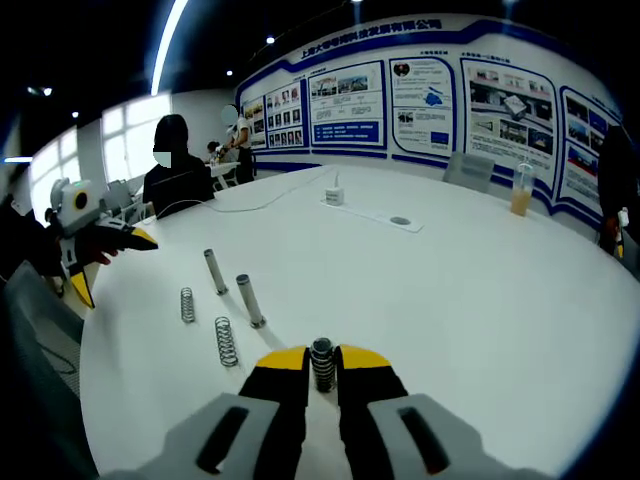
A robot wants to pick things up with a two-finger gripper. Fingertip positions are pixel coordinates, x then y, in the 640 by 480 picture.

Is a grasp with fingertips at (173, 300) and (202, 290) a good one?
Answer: Yes

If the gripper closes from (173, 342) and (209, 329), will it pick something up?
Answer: No

